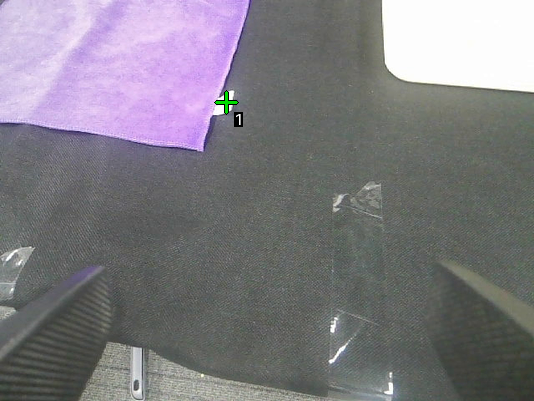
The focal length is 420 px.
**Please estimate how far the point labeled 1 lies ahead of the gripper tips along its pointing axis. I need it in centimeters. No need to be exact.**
The point labeled 1: 38cm.

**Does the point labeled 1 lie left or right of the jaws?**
Left!

